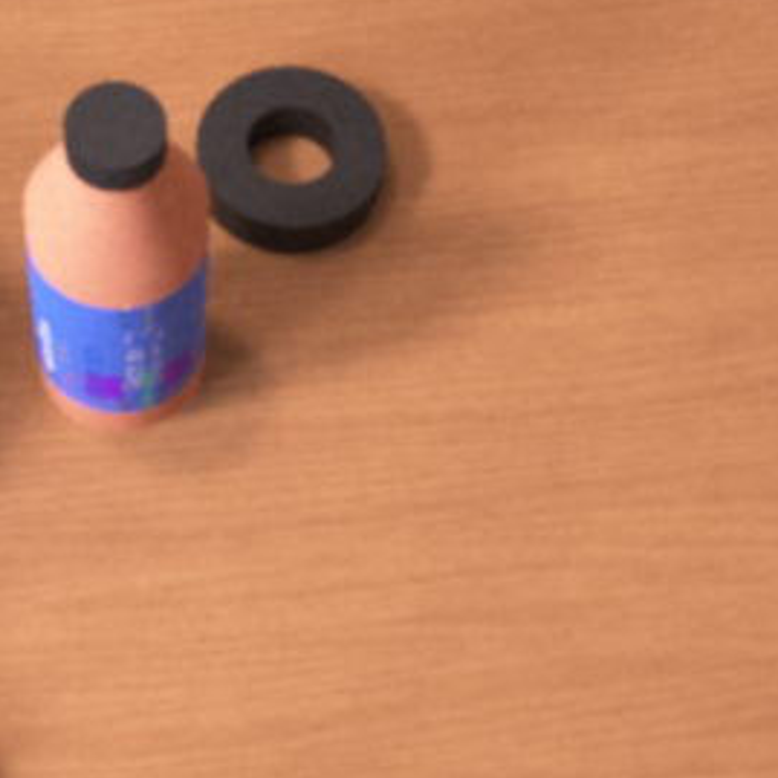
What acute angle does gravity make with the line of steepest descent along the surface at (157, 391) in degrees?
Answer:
Around 0°.
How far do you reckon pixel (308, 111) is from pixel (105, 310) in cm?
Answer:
Around 15.2 cm.
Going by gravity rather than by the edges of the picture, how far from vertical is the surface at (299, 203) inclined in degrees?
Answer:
Around 90°.
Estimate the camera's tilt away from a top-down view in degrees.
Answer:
Around 27°.
